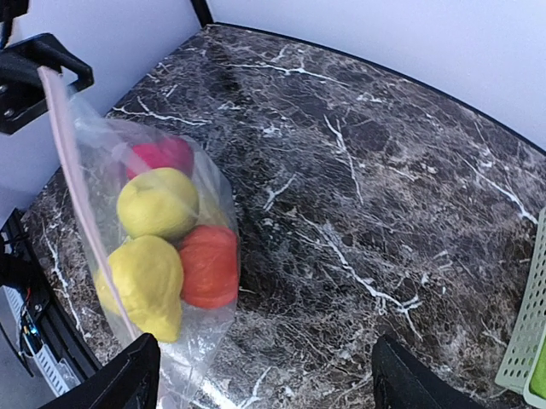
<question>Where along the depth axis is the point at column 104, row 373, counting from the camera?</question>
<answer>About 6.3 cm from the camera.</answer>
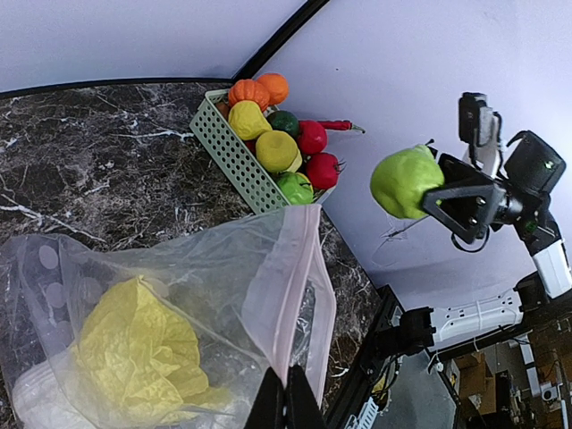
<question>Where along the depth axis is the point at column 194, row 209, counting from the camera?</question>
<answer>About 48.6 cm from the camera.</answer>
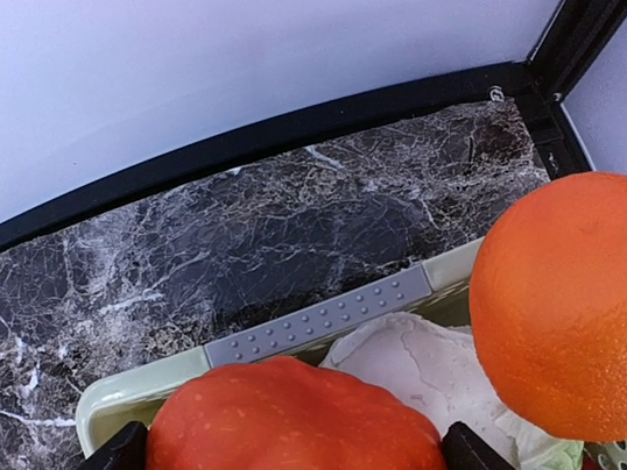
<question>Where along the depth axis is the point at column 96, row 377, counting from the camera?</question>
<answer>About 21.2 cm from the camera.</answer>
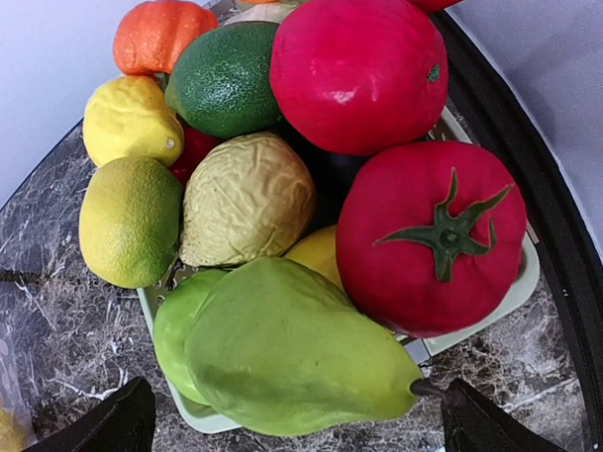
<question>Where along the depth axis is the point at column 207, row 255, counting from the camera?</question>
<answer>About 17.2 cm from the camera.</answer>
